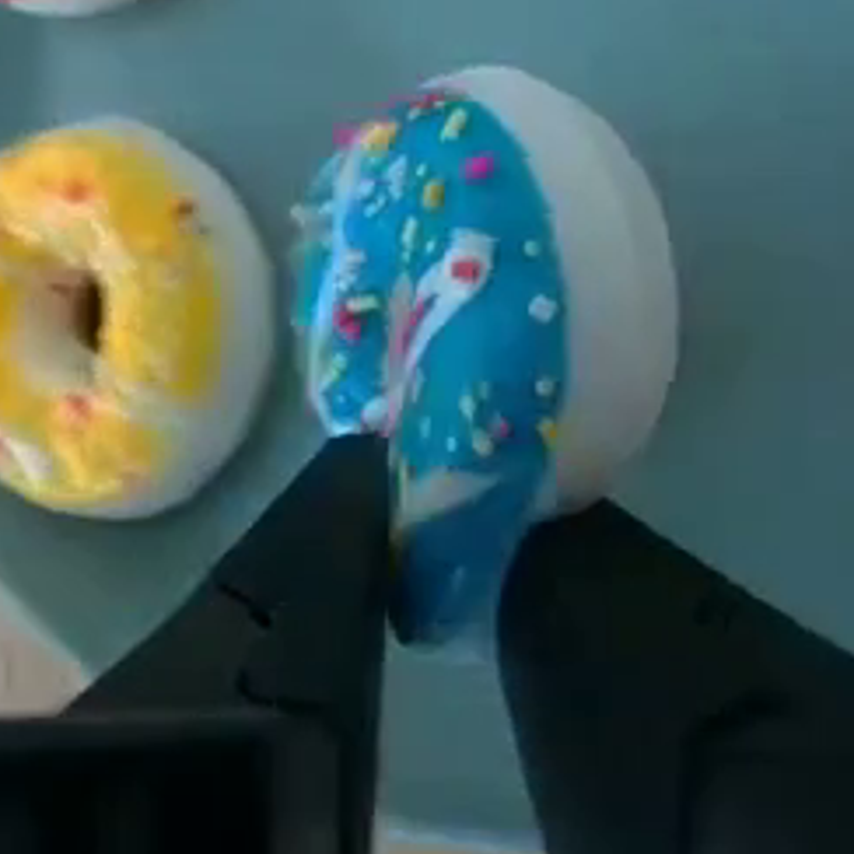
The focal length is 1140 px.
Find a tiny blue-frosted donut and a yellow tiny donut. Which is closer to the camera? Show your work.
Tiny blue-frosted donut: at (463, 337), depth ~ 8.5 cm
Yellow tiny donut: at (71, 320), depth ~ 14.0 cm
Depths: 8.5 < 14.0
Closer: tiny blue-frosted donut
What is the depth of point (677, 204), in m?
0.118
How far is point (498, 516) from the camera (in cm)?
8.4
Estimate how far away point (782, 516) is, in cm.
11.1
